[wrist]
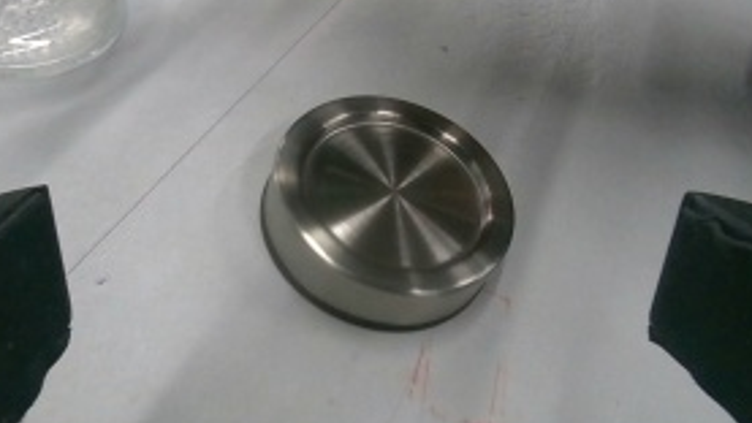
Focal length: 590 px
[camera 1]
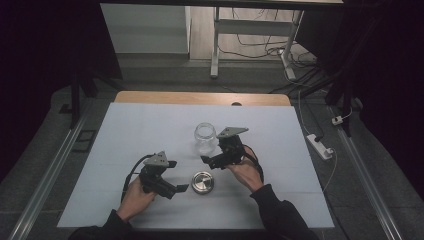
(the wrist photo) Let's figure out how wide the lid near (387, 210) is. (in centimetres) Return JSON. {"estimate_cm": 6.7}
